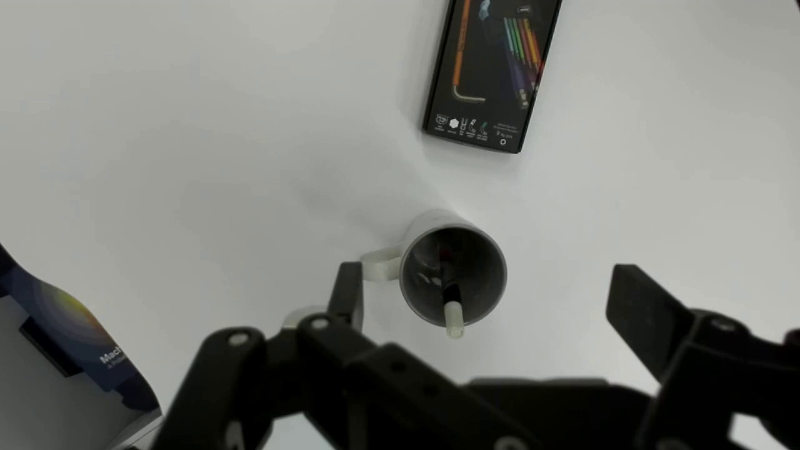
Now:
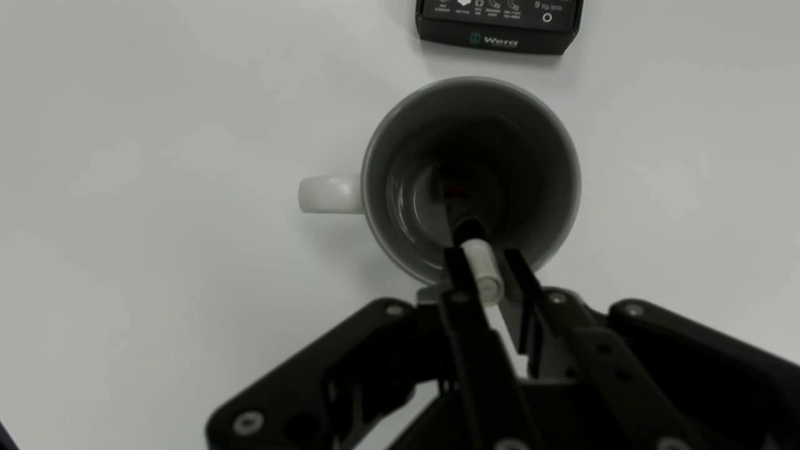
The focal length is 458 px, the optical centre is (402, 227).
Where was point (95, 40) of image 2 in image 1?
[192, 105]
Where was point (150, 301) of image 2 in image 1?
[230, 285]
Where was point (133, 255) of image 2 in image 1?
[218, 255]
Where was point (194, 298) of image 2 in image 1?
[260, 285]
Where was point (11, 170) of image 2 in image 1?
[129, 191]
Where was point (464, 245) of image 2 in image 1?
[442, 304]
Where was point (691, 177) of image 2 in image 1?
[577, 237]
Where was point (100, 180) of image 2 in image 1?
[196, 204]
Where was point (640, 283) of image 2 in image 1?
[539, 296]
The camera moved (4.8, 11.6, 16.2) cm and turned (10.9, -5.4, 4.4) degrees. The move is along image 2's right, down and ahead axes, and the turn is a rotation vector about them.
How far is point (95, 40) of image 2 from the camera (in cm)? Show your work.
Same point in image 1: (192, 105)
Lens distortion: small
Corrected for the turn = (192, 105) rotated by (-10.9, 5.4, -4.4) degrees = (242, 211)
Disparity in y = 211 − 40 = 171 px
Pixels from centre = 211 − 227 = -16 px
Depth = (focal length × move down − pixels from centre × move ahead) ÷ disparity = (458 × 11.6 − (-16) × 16.2) ÷ 171 = (5312.8 − (-259.2)) ÷ 171 = 5572 ÷ 171 = 32.6 cm
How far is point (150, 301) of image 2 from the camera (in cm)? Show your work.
Same point in image 1: (230, 285)
Lens distortion: small
Corrected for the turn = (230, 285) rotated by (-10.9, 5.4, -4.4) degrees = (280, 385)
Disparity in x = 280 − 150 = 130 px
Pixels from centre = 280 − 402 = -122 px
Depth = (focal length × move right − pixels from centre × move ahead) ÷ disparity = (458 × 4.8 − (-122) × 16.2) ÷ 130 = (2198.4 − (-1976.4)) ÷ 130 = 4174.8 ÷ 130 = 32.1 cm
